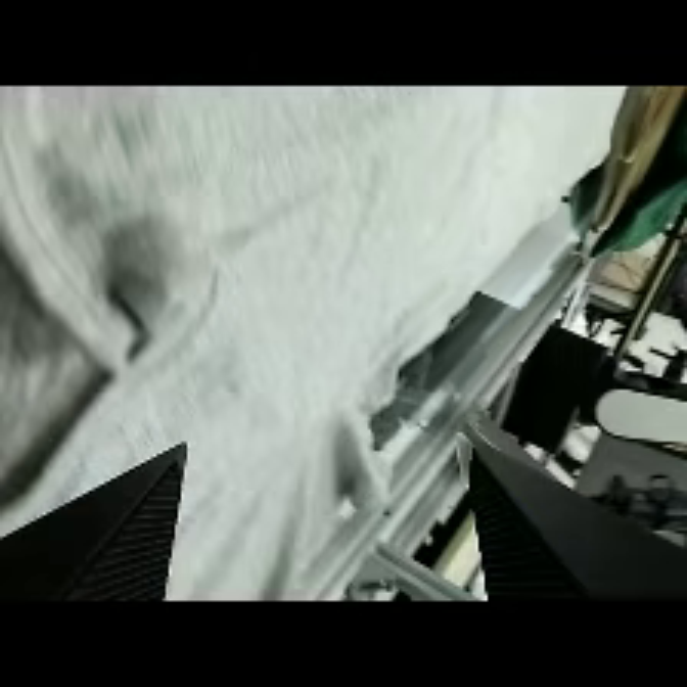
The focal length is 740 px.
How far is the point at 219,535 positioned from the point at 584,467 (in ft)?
5.25

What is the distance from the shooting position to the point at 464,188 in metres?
0.42

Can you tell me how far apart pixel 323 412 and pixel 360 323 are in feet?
0.17

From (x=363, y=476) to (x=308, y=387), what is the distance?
0.521ft

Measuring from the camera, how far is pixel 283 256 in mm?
282

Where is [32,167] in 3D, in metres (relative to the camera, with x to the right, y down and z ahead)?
(-0.066, -0.043, 0.168)

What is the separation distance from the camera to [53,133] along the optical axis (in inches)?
6.67

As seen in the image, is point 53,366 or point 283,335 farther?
point 283,335

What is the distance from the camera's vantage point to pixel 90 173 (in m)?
0.18

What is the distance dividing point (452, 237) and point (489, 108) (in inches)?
3.05

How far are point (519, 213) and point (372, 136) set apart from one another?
0.951ft

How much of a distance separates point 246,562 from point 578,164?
1.527 ft

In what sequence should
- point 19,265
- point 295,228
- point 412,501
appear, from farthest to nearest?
point 412,501 → point 295,228 → point 19,265

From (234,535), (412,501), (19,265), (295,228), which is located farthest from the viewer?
(412,501)

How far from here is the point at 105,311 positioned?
0.21m

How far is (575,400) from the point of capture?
0.79 m

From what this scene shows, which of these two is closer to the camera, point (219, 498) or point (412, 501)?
point (219, 498)

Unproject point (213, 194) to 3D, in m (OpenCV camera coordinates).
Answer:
(-0.033, -0.050, 0.229)

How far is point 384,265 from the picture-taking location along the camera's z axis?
37.3cm

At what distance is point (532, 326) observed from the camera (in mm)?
814

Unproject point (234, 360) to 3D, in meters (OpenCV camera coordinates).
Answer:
(-0.033, 0.002, 0.286)

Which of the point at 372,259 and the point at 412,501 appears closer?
the point at 372,259

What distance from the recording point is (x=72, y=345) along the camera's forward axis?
20.5 centimetres
